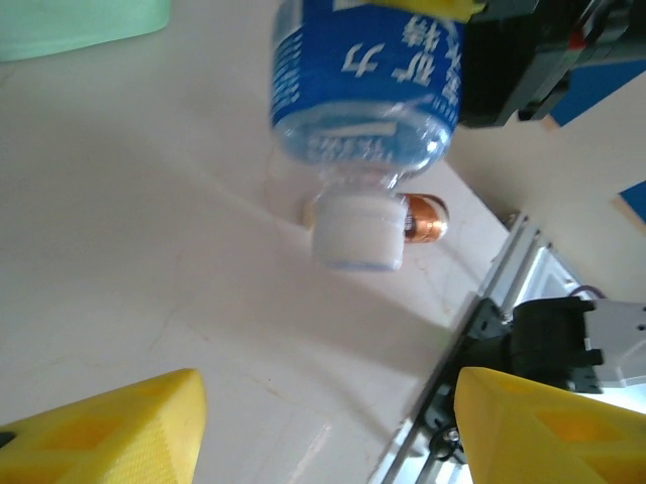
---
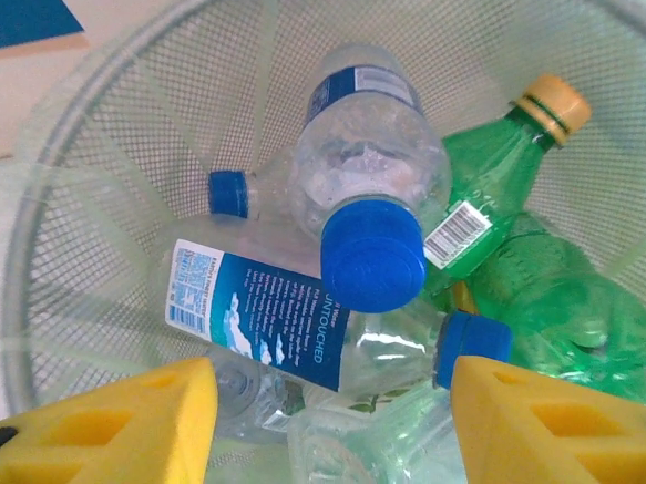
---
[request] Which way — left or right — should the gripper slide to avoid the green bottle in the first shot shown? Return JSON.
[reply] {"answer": "right"}
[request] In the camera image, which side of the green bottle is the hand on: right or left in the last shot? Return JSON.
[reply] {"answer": "left"}
